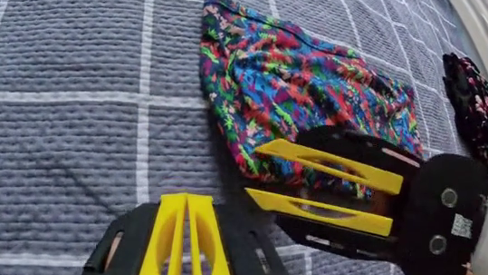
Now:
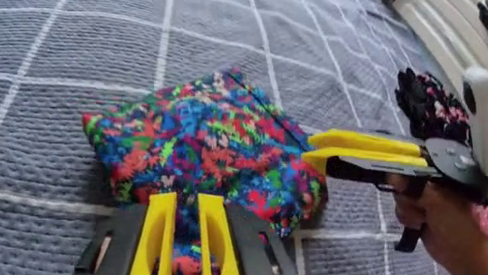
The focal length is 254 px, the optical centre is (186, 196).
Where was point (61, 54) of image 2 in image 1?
[186, 61]
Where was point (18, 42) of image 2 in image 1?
[120, 39]
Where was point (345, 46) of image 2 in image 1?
[408, 33]
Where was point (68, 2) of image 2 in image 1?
out of view
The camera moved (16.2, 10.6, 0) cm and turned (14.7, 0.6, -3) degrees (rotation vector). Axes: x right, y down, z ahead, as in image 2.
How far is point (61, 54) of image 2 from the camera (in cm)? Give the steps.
Same point in image 1: (186, 61)
Lens distortion: too large to triangulate
Estimated depth ≈ 27.2 cm
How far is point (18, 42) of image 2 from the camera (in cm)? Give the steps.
Same point in image 1: (120, 39)
Lens distortion: too large to triangulate
Estimated depth ≈ 25.9 cm
